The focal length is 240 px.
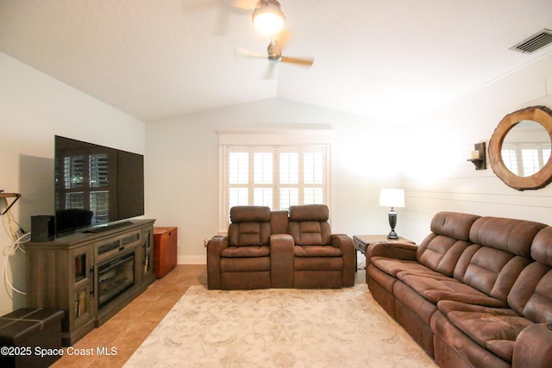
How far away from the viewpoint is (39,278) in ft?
6.93

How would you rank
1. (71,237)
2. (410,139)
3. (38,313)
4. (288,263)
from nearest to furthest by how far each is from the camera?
(38,313) < (71,237) < (288,263) < (410,139)

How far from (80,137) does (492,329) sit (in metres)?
4.35

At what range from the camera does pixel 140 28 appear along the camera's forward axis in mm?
2098

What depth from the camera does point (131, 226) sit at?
3031 mm

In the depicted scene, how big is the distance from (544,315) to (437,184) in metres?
2.08

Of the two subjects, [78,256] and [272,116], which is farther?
[272,116]

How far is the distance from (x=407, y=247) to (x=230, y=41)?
3.17 m

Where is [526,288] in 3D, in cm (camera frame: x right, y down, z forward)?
(186, 77, 178)

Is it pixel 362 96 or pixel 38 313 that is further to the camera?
pixel 362 96

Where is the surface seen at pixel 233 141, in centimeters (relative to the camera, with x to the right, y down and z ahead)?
(-78, -77, 440)

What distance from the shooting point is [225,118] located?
450 cm

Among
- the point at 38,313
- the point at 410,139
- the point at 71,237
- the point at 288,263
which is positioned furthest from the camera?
the point at 410,139

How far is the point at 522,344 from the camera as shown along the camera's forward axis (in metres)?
1.26

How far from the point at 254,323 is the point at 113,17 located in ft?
9.88

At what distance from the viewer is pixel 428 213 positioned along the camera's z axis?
11.9 ft

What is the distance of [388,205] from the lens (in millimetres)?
3744

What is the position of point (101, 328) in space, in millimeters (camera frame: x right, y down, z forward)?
(-1722, 1429, 2365)

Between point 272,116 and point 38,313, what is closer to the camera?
point 38,313

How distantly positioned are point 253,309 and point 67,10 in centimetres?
316

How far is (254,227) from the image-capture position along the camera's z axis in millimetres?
3750

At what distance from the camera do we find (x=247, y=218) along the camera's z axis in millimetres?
3770

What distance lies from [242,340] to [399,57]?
3200mm
